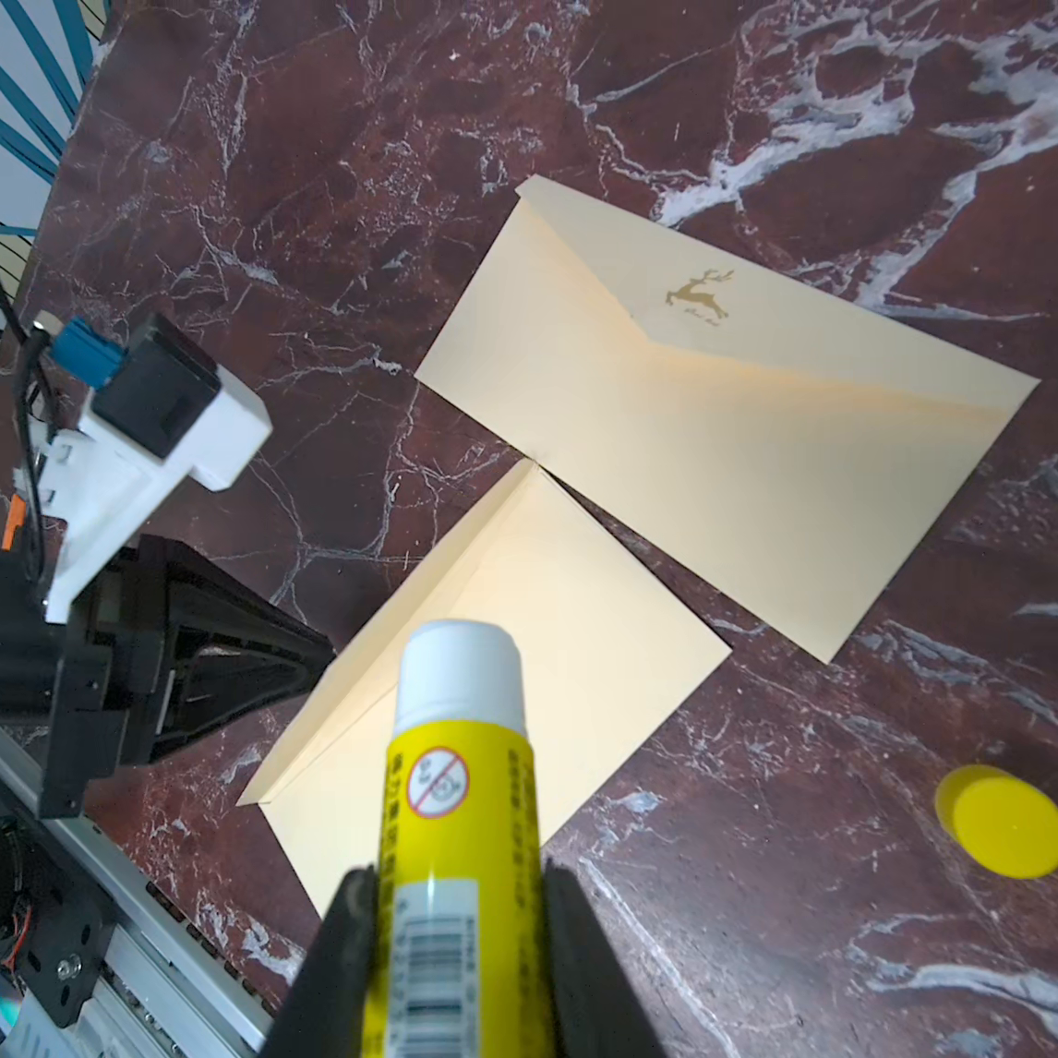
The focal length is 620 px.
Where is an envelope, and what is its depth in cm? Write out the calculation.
Pixel: (767, 425)
Opposite edges: (504, 226), (932, 523)
Size in the image = √((932 - 504)² + (523 - 226)²) = 521 px
Real size ≈ 22.1 cm
Distance from the camera = focal length · real size / size in the image = 620 · 22.1 / 521 = 26.3 cm
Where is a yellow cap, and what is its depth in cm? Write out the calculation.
Pixel: (1001, 817)
Opposite edges: (980, 864), (1021, 781)
Size in the image = √((1021 - 980)² + (864 - 781)²) = 93 px
Real size ≈ 2.5 cm
Distance from the camera = focal length · real size / size in the image = 620 · 2.5 / 93 = 16.7 cm
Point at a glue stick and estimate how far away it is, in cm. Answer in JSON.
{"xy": [460, 1013], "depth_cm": 6.8}
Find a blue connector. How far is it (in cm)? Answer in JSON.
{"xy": [84, 352], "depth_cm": 18.7}
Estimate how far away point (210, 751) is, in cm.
35.5
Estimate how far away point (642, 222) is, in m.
0.28
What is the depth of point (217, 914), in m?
0.34
